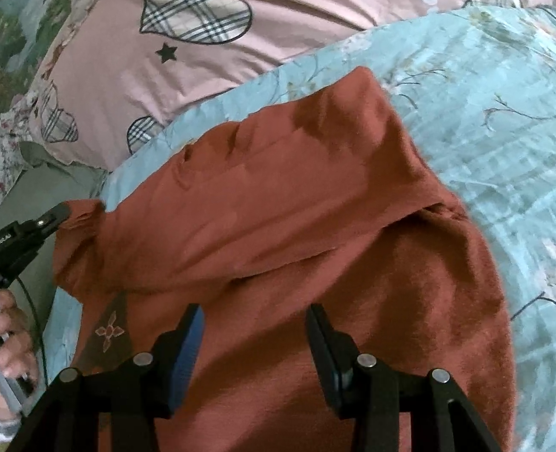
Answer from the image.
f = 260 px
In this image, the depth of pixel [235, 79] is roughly 17.5 in.
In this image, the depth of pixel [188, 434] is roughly 5.3 in.
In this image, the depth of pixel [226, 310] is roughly 8.1 in.
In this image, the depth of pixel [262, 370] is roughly 6.0 in.
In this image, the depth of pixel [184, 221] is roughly 12.2 in.
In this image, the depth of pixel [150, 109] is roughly 19.2 in.
